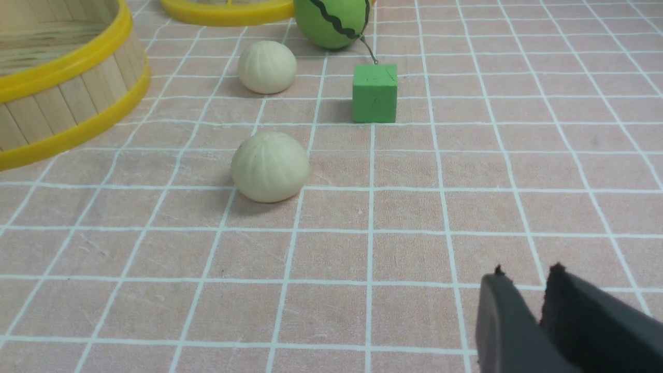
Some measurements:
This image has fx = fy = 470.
the basket at (74,69) to the green ball at (332,19) dist	22.6 cm
camera depth of the green ball	45.0 cm
distance from camera to the green cube	38.6 cm
the green cube width (real)	3.6 cm
